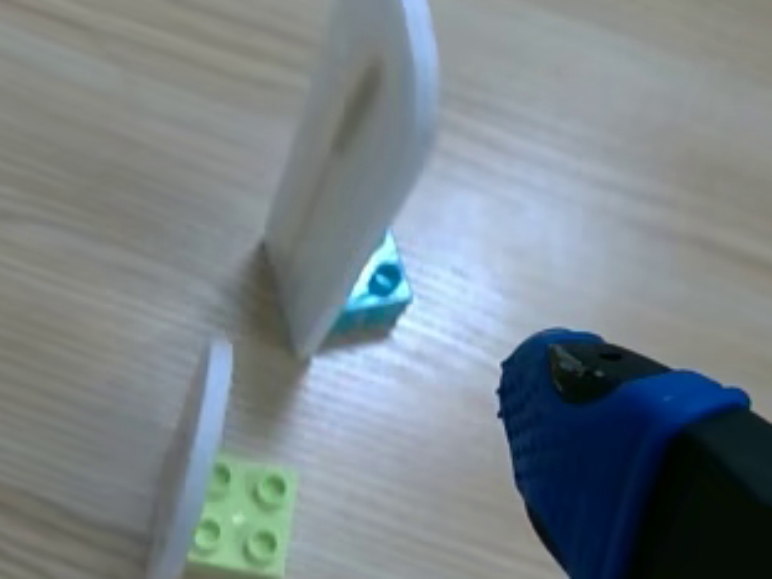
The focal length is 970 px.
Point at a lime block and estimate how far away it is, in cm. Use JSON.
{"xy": [246, 515], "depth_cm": 29.6}
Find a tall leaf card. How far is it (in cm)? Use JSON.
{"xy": [352, 159], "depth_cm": 25.2}
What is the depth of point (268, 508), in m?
0.297
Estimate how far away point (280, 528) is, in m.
0.296
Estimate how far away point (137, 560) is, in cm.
29.7
